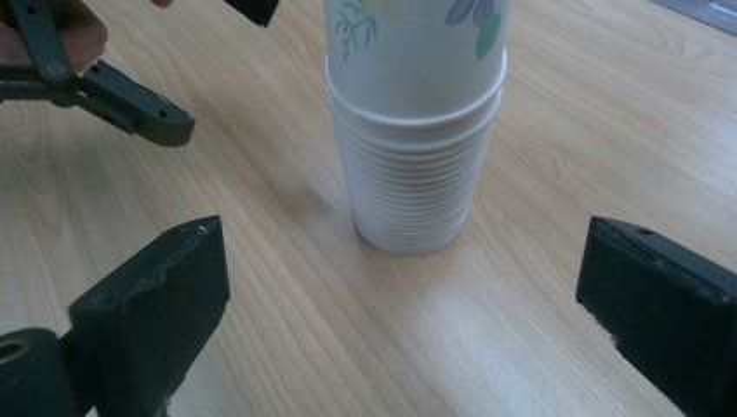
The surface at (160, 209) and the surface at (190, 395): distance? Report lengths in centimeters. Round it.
12
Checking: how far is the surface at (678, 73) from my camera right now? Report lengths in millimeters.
285
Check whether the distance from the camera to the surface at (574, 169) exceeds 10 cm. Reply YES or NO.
YES
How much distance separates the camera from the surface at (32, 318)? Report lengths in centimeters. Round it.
22
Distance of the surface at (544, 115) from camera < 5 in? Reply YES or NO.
NO
